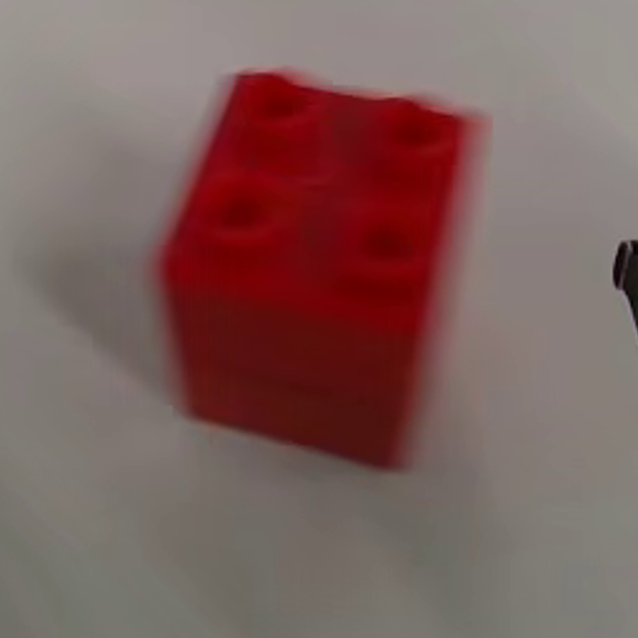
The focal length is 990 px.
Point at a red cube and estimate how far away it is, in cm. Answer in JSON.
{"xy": [319, 266], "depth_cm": 11.1}
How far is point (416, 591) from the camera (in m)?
0.12
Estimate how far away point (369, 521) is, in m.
0.12
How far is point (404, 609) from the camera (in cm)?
11.4
